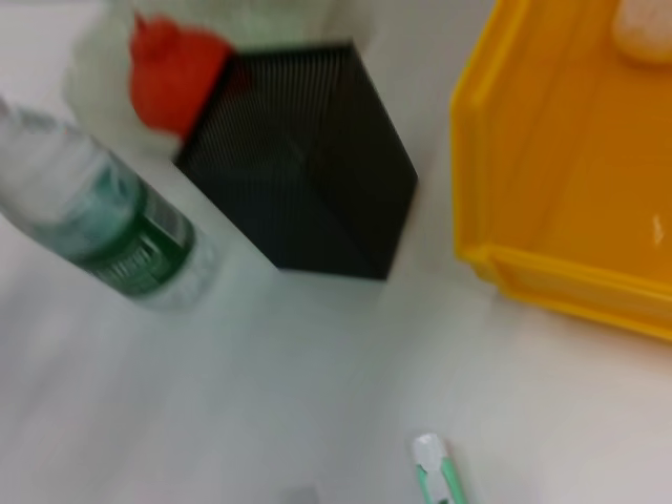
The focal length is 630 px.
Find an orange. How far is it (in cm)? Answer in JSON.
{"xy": [173, 68], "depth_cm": 42.3}
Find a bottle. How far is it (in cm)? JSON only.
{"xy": [106, 232], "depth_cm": 32.1}
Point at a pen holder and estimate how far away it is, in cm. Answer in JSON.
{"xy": [306, 158], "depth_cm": 27.1}
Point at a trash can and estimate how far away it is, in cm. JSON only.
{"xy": [557, 169], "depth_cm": 32.7}
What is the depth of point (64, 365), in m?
0.401
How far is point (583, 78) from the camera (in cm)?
33.2
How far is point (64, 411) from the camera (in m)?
0.383
